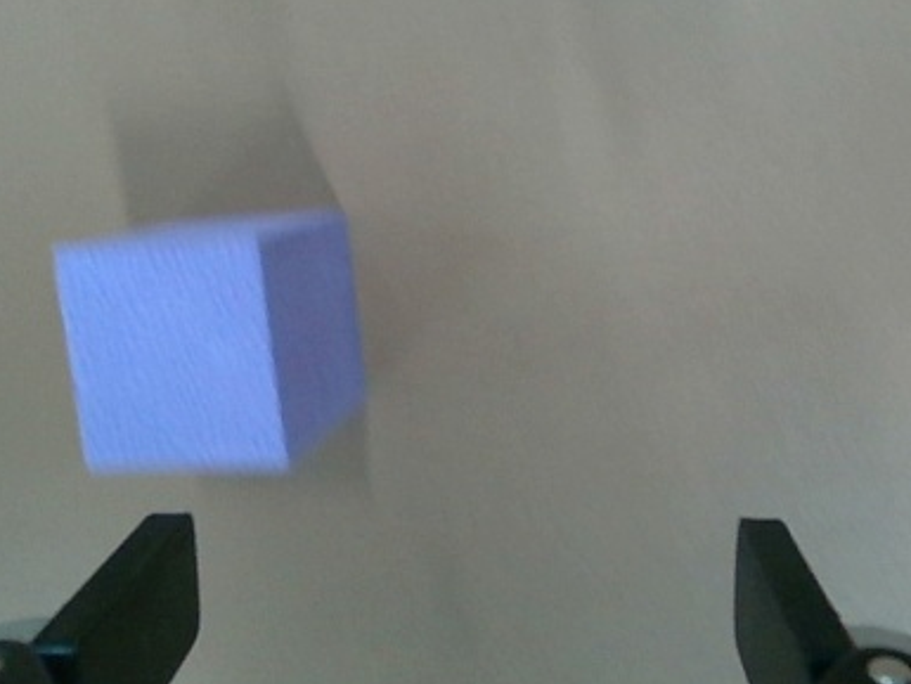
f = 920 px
Distance from the fingertips to the loose purple cube: 11 cm.
